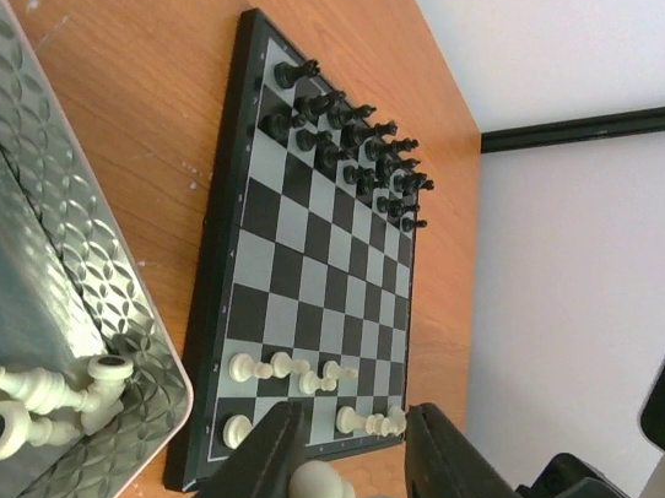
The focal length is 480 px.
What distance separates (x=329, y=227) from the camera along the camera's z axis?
14.37 inches

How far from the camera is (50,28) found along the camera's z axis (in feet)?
0.684

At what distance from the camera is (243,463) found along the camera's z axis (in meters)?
0.068

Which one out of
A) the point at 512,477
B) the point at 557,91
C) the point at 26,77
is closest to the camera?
the point at 26,77

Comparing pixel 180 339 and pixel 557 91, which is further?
pixel 557 91

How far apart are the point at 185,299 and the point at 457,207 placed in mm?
523

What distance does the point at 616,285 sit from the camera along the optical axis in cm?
72.6

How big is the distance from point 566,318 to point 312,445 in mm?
568

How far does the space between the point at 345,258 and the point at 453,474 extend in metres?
0.321

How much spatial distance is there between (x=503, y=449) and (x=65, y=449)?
2.254 ft

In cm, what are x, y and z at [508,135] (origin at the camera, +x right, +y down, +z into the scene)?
(32.5, -20.9, 87.5)

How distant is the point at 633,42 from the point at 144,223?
2.281 feet

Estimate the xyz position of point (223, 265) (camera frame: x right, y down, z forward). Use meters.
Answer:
(-0.060, 0.009, 0.270)

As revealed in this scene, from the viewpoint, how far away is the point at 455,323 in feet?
2.232

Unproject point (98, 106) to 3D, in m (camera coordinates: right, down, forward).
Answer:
(-0.108, -0.066, 0.226)

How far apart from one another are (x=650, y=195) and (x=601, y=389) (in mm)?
319

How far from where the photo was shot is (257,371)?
0.260 metres

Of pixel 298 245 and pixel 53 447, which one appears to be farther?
pixel 298 245

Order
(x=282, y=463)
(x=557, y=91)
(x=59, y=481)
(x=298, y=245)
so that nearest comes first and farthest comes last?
(x=282, y=463), (x=59, y=481), (x=298, y=245), (x=557, y=91)

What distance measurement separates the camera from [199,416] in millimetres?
249

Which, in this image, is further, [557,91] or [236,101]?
[557,91]

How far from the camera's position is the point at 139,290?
0.187 m

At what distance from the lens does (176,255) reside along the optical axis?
0.854ft
